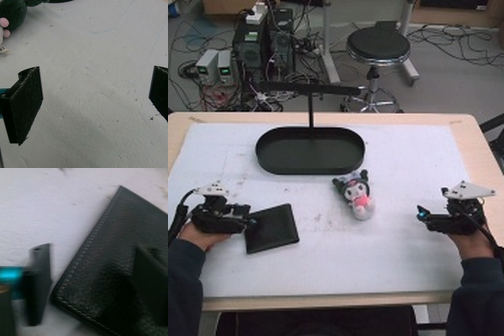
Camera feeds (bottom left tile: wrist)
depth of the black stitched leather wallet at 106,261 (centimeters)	11
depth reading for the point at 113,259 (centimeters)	11
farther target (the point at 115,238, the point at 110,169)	point at 110,169
